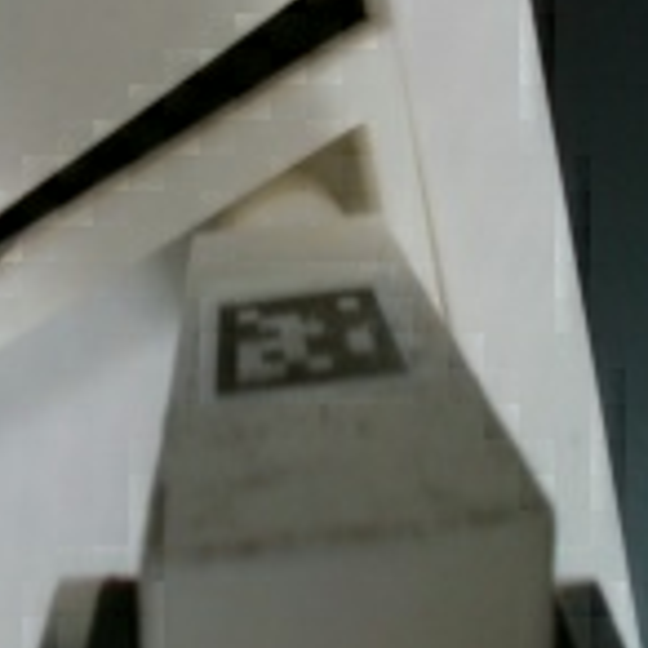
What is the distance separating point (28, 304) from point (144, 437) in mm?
35

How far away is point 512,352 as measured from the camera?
118 mm

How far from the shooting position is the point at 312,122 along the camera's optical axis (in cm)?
10.7

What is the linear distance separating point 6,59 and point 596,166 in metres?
0.11

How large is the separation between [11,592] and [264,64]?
0.08 meters

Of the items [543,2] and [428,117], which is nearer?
[428,117]

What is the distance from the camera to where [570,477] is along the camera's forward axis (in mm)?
123

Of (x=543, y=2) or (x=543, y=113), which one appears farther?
(x=543, y=2)

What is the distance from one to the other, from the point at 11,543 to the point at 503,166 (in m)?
0.10

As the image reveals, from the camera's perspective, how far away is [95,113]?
10.3cm

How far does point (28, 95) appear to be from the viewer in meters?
0.10

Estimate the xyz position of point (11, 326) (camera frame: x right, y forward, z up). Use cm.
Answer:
(-5.0, 10.8, 0.0)

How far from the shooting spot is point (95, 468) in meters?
0.14

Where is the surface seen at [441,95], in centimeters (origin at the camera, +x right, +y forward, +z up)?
(1.8, 10.9, 2.0)

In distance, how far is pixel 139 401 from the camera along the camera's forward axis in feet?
0.45

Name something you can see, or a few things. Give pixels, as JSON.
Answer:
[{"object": "leg", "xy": [321, 454]}]

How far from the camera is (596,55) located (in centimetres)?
13.8

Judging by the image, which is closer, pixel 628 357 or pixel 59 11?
pixel 59 11
